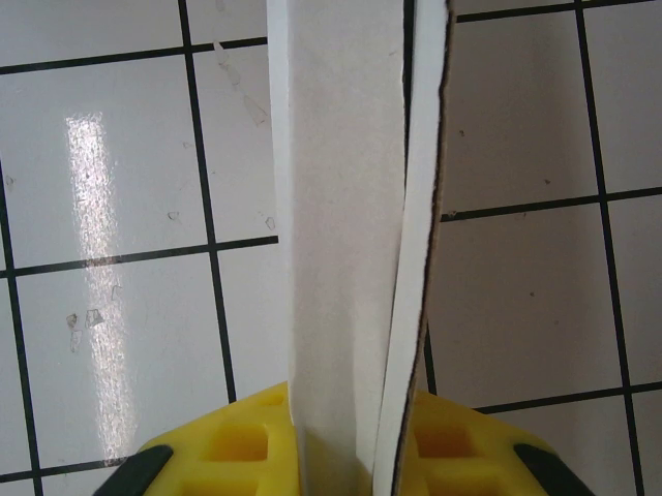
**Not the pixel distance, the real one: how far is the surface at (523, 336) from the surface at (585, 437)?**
Just about 62 mm.

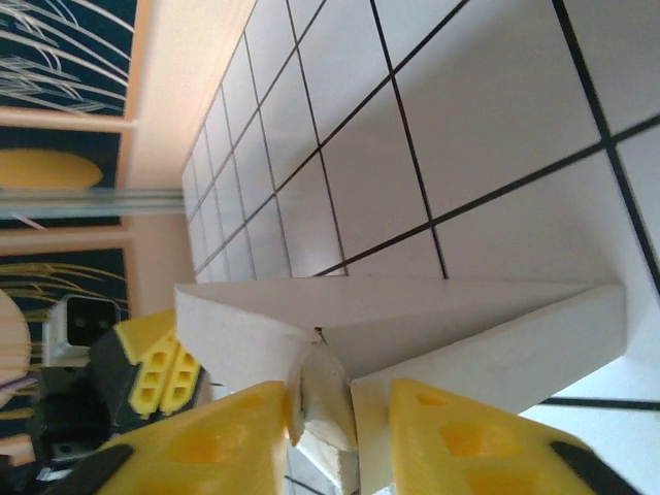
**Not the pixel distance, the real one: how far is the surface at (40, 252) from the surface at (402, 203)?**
Just about 748 mm.

